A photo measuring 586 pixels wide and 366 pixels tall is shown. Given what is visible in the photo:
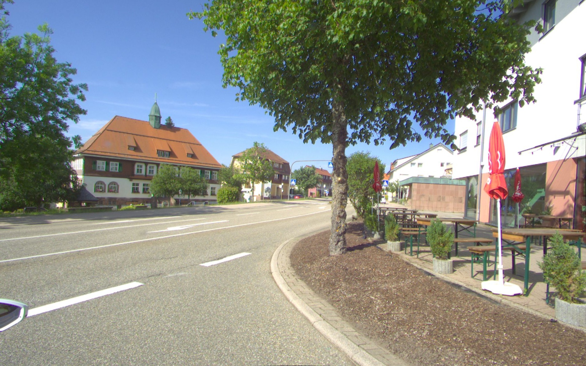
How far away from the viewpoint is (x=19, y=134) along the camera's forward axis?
13248 millimetres

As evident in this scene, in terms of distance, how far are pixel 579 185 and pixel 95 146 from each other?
209ft

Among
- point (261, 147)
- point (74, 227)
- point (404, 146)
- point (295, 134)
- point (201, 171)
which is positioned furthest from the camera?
point (201, 171)

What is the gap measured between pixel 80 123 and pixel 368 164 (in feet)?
53.9

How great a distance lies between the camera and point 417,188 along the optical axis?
1262 inches

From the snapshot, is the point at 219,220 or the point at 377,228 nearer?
the point at 377,228

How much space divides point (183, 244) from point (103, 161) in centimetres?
5590

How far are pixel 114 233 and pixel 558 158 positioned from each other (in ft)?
48.2

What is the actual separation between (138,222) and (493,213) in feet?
55.8

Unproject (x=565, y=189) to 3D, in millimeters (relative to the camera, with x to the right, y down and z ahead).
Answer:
(8359, 33, 9203)

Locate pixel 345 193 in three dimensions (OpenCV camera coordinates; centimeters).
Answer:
(112, 10, 646)

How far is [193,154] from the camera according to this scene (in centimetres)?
6762

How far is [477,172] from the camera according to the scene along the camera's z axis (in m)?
16.6

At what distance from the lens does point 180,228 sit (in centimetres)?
1200

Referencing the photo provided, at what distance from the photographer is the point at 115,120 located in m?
60.7

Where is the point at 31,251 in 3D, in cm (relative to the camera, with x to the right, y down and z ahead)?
(-620, 144, 709)

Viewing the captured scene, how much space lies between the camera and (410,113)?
23.0ft

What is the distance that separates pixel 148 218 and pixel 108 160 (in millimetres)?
48334

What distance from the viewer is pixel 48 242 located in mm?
8247

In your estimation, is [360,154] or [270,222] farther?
[360,154]

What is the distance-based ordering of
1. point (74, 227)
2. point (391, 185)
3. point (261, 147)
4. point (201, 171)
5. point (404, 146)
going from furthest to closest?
point (201, 171)
point (391, 185)
point (261, 147)
point (74, 227)
point (404, 146)

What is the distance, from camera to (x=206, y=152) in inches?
2786

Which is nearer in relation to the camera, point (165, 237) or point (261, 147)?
point (165, 237)
